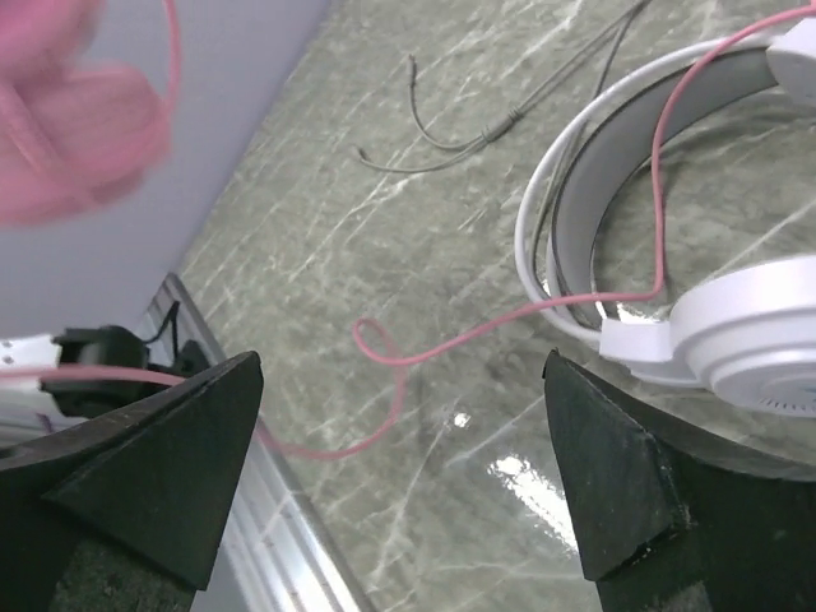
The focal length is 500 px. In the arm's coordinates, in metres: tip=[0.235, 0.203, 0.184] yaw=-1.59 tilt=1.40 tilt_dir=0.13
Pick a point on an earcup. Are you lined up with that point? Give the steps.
Earcup: at (43, 32)
Where the gripper would land if lowered vertically: (623, 452)
Error right in the picture ~ -0.060 m
Error up in the picture ~ 0.096 m
Picture right, in the arm's axes = (cos(yaw), sin(yaw)) = (cos(-1.59), sin(-1.59)) = (-0.019, -1.000)
Picture up, in the arm's axes = (-sin(yaw), cos(yaw)) = (1.000, -0.019)
Move = error right * picture right + error up * picture up = -0.060 * (-0.019, -1.000) + 0.096 * (1.000, -0.019) = (0.097, 0.058) m
Target = tip + move = (0.235, 0.203) + (0.097, 0.058) = (0.332, 0.261) m
Distance to move = sqrt(0.097**2 + 0.058**2) = 0.113 m
Lined up (within 0.02 m)? 0.113 >= 0.02, so no
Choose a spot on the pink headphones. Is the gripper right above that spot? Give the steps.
Pink headphones: at (83, 133)
Where the gripper would land if lowered vertically: (623, 452)
Error right in the picture ~ -0.077 m
Error up in the picture ~ 0.080 m
Picture right, in the arm's axes = (cos(yaw), sin(yaw)) = (cos(-1.59), sin(-1.59)) = (-0.019, -1.000)
Picture up, in the arm's axes = (-sin(yaw), cos(yaw)) = (1.000, -0.019)
Move = error right * picture right + error up * picture up = -0.077 * (-0.019, -1.000) + 0.080 * (1.000, -0.019) = (0.081, 0.075) m
Target = tip + move = (0.235, 0.203) + (0.081, 0.075) = (0.316, 0.278) m
Distance to move = sqrt(0.081**2 + 0.075**2) = 0.110 m
Lined up (within 0.02 m)? 0.110 >= 0.02, so no
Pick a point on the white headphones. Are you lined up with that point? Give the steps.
White headphones: at (737, 337)
Where the gripper would land if lowered vertically: (623, 452)
Error right in the picture ~ 0.076 m
Error up in the picture ~ 0.017 m
Picture right, in the arm's axes = (cos(yaw), sin(yaw)) = (cos(-1.59), sin(-1.59)) = (-0.019, -1.000)
Picture up, in the arm's axes = (-sin(yaw), cos(yaw)) = (1.000, -0.019)
Move = error right * picture right + error up * picture up = 0.076 * (-0.019, -1.000) + 0.017 * (1.000, -0.019) = (0.016, -0.076) m
Target = tip + move = (0.235, 0.203) + (0.016, -0.076) = (0.251, 0.127) m
Distance to move = sqrt(0.016**2 + (-0.076)**2) = 0.078 m
Lined up (within 0.02 m)? 0.078 >= 0.02, so no
